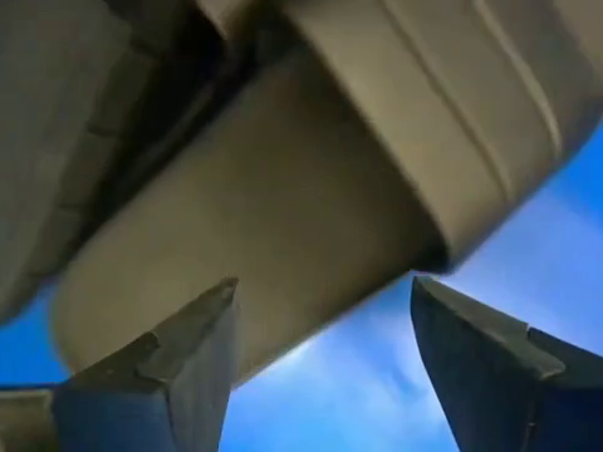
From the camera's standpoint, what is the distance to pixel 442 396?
91mm

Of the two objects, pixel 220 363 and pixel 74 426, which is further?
pixel 220 363

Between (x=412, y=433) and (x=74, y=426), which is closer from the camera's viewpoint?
(x=74, y=426)

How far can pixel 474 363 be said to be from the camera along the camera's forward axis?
0.08m

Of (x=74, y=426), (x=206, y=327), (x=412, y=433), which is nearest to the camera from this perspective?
(x=74, y=426)

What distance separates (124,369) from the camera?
2.46 inches

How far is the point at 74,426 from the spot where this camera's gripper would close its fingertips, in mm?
77

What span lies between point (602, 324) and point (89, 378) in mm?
217

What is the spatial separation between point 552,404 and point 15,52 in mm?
163

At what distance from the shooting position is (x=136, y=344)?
0.07 m

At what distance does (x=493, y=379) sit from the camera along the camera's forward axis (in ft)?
0.23

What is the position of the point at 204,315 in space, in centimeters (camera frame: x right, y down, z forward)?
(-2.0, 1.8, 8.2)

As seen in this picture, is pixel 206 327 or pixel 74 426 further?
pixel 206 327

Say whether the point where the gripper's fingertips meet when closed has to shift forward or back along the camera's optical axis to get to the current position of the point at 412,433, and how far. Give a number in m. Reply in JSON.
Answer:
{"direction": "forward", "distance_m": 0.083}

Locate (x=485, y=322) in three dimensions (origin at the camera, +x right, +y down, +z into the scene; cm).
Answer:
(3.5, 1.8, 7.7)

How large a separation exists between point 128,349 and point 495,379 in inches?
2.48

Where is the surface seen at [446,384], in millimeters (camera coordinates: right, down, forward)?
(31, 34, 89)

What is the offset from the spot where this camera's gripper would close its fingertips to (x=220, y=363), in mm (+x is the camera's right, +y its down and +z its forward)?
(-26, 11, -24)

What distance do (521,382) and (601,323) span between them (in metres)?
0.17

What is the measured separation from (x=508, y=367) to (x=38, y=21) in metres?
0.15

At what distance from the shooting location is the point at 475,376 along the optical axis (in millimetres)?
77

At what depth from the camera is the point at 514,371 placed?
2.57 inches

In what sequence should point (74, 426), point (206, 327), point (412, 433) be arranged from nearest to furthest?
1. point (74, 426)
2. point (206, 327)
3. point (412, 433)

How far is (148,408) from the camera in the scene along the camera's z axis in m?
0.05

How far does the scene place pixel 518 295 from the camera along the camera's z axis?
19.2 centimetres

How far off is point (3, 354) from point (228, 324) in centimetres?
17.8
